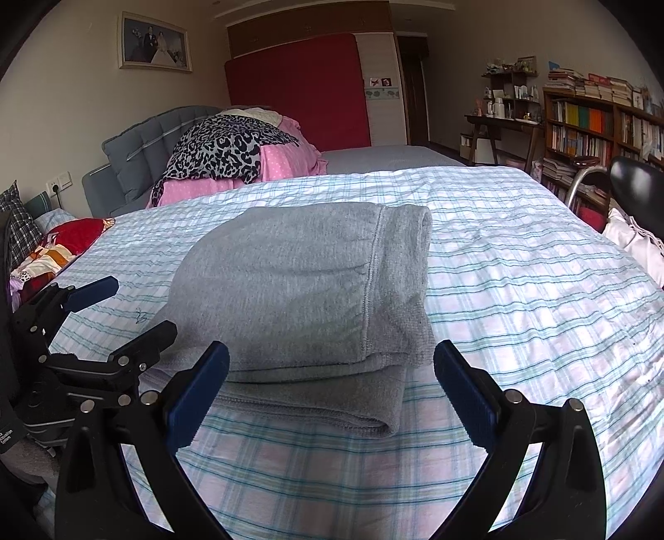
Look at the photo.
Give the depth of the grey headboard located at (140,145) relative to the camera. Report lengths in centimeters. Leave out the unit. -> 108.8
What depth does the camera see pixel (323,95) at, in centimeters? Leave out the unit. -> 273.1
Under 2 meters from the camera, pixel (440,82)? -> No
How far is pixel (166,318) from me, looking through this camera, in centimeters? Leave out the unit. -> 19.0
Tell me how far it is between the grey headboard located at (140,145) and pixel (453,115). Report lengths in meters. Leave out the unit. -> 4.189
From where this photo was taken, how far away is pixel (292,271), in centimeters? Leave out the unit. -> 21.5
